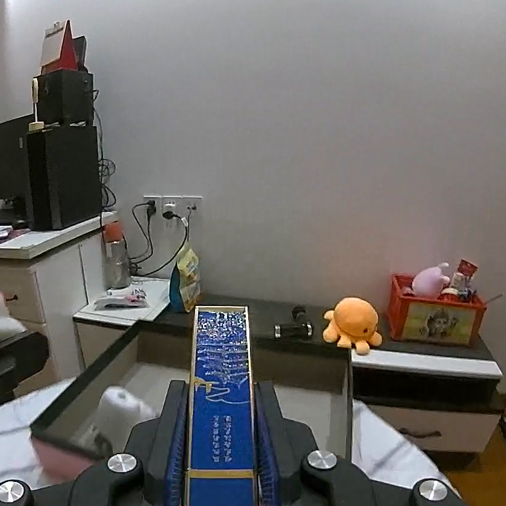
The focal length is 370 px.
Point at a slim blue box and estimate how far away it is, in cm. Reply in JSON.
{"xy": [220, 499], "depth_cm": 8.0}
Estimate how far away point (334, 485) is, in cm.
6.6
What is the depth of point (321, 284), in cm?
134.7
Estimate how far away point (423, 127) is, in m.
1.023
